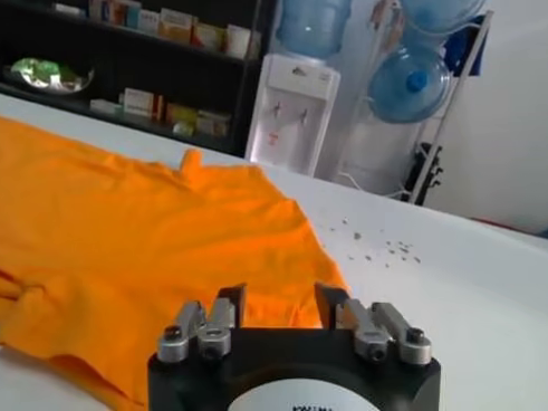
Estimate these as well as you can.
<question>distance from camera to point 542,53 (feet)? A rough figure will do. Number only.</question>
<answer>5</answer>
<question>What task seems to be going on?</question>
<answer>The gripper seems to be about to handle or fold a piece of clothing laid on a white table.</answer>
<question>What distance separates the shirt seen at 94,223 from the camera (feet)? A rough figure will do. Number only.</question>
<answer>1</answer>
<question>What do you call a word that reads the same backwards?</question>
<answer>A palindrome</answer>
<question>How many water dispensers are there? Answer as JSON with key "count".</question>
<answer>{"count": 1}</answer>
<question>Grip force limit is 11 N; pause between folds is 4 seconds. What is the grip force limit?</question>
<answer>The grip force limit is 11 N.</answer>
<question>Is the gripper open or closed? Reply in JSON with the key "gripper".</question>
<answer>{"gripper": "open"}</answer>
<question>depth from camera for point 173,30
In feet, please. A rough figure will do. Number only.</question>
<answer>5</answer>
